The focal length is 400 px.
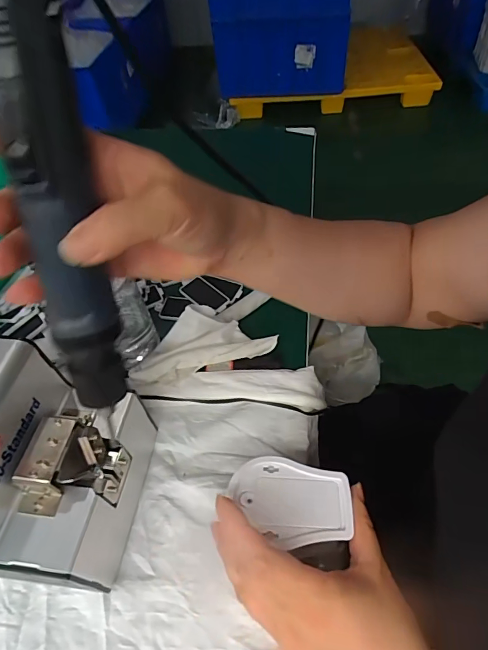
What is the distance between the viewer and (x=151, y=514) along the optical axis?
0.34 m

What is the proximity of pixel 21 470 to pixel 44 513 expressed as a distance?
0.105 ft

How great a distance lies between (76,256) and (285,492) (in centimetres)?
21.8

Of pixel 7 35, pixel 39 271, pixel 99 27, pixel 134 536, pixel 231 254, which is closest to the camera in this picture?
pixel 7 35

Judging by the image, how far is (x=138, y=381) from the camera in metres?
0.40

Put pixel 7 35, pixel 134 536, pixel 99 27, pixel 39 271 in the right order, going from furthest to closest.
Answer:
pixel 99 27 > pixel 134 536 > pixel 39 271 > pixel 7 35

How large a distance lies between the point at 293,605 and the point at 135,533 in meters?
0.15

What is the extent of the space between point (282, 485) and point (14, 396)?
0.23 m

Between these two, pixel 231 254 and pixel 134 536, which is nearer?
pixel 231 254

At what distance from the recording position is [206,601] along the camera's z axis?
307mm

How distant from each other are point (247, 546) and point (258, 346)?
200 millimetres

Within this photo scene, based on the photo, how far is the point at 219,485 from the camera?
34.9cm

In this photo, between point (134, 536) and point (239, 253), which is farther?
point (134, 536)

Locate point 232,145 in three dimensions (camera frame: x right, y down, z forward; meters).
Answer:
(-0.022, -0.369, 0.799)

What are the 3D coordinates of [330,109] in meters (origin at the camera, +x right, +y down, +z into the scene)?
(0.464, -1.150, 2.053)

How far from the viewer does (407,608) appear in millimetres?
250

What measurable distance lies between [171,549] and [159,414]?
11.6 cm

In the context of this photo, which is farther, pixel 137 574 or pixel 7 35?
pixel 137 574

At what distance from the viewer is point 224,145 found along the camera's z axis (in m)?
0.81

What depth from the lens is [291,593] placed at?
0.794ft

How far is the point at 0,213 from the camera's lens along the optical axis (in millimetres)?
198

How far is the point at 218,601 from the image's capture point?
1.004 ft

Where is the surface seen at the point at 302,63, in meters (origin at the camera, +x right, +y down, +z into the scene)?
(0.281, -1.254, 1.840)
